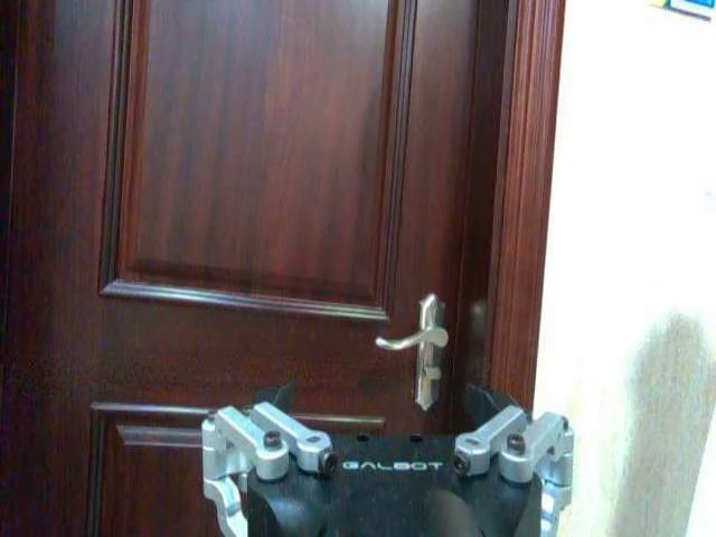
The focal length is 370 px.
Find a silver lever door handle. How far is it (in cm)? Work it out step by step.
Position in the image: (436, 335)
Opposite edges: (375, 342), (447, 336)
Apparent size = sqrt((447 - 375)^2 + (342 - 336)^2) = 72 px
True size ≈ 11.2 cm
Distance from the camera = focal length * true size / apparent size = 370 * 11.2 / 72 = 57.6 cm
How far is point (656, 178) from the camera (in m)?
0.563
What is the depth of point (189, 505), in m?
0.537
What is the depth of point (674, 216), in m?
0.568
